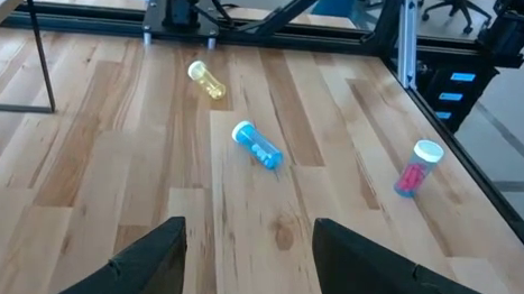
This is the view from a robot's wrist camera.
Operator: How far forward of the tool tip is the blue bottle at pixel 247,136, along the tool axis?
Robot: roughly 31.3 cm
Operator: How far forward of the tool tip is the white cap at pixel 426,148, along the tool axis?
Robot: roughly 25.8 cm
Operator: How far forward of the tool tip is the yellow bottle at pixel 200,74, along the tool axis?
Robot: roughly 43.3 cm
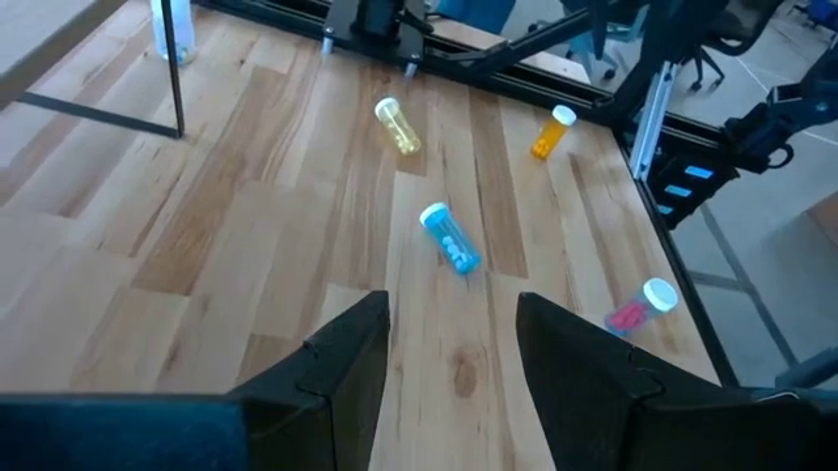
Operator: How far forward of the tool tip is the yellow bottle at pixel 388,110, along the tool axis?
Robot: roughly 37.3 cm
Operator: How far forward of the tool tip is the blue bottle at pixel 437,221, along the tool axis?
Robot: roughly 26.2 cm
